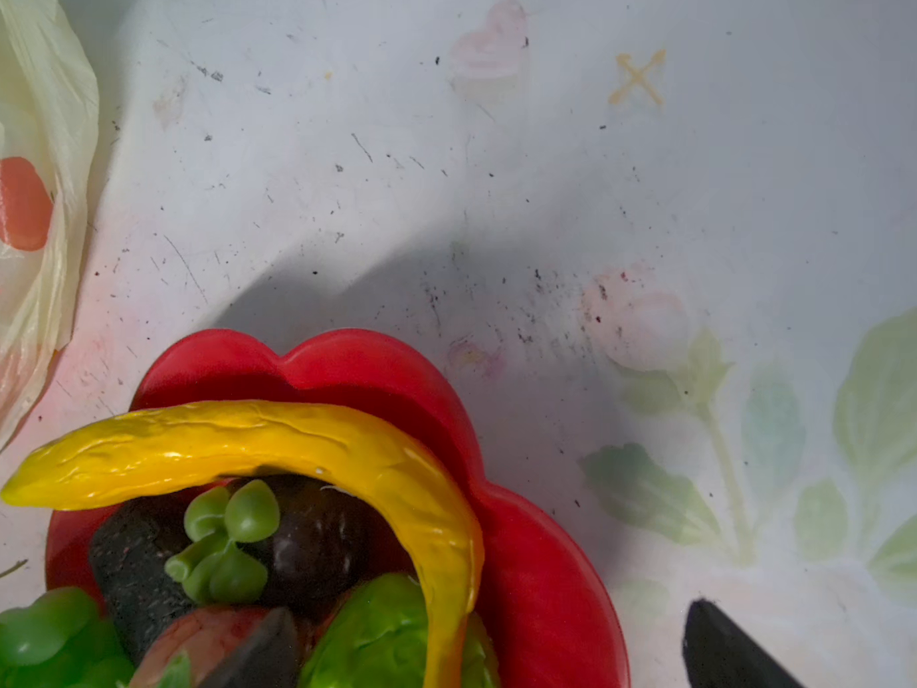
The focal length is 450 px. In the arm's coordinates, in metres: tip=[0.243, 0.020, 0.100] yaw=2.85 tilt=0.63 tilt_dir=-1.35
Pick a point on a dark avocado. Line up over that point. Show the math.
Dark avocado: pixel (134, 563)
Going straight down, the gripper lands at: (534, 554)
Offset right in the picture ≈ -0.159 m
Offset up in the picture ≈ -0.017 m
Picture right, in the arm's axes = (cos(yaw), sin(yaw)) = (cos(2.85), sin(2.85)) = (-0.958, 0.287)
Picture up, in the arm's axes = (-sin(yaw), cos(yaw)) = (-0.287, -0.958)
Move = offset right · picture right + offset up · picture up = -0.159 · (-0.958, 0.287) + (-0.017) · (-0.287, -0.958) = (0.157, -0.029) m
New position = tip + move = (0.243, 0.020) + (0.157, -0.029) = (0.400, -0.009) m
Length of the move = √(0.157² + (-0.029)²) = 0.160 m
Already lined up (within 0.02 m)? 0.160 ≥ 0.02, so no
